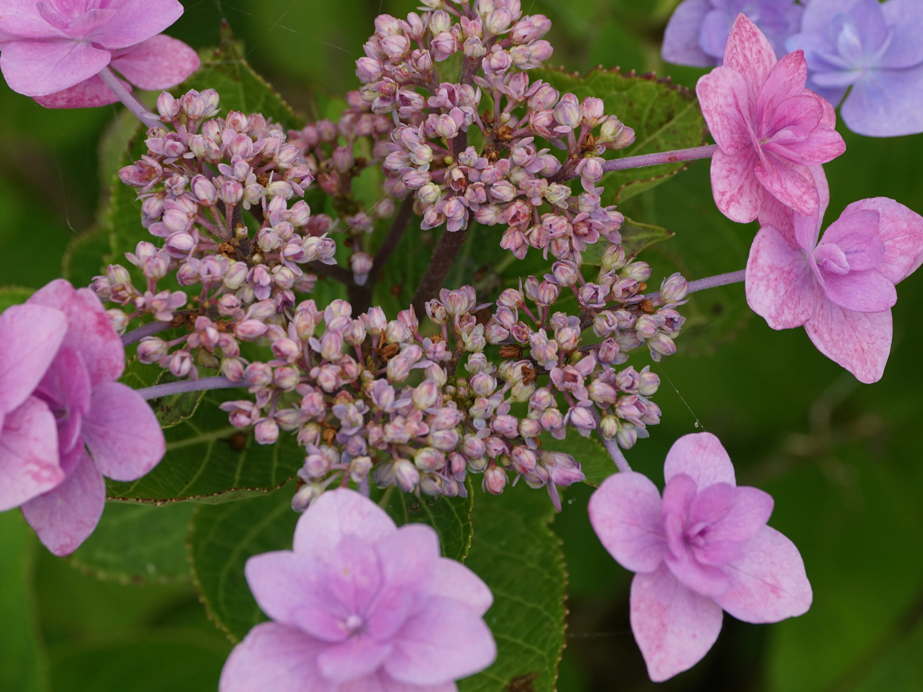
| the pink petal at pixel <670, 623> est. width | 13 mm |
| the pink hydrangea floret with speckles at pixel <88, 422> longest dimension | 36 mm |
